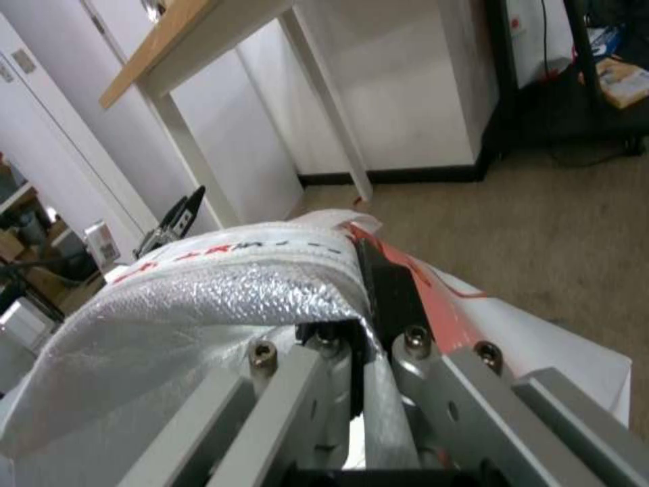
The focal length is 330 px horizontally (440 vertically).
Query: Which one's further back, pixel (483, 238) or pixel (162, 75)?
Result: Pixel (483, 238) is the farther one.
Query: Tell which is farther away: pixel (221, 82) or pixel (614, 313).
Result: Pixel (221, 82) is farther.
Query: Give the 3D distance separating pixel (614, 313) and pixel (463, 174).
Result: 52.9 cm or so.
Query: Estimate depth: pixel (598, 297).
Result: It's about 67.3 cm away.
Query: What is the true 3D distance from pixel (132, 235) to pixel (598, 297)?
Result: Approximately 126.2 cm.
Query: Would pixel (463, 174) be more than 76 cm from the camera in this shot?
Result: Yes
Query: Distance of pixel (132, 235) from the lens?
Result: Close to 106.9 cm.
